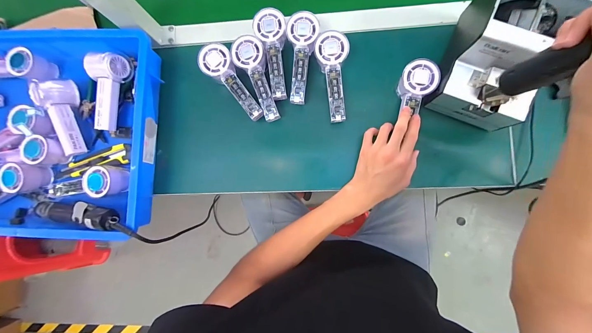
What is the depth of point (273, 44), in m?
0.45
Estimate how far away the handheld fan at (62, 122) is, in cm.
49.2
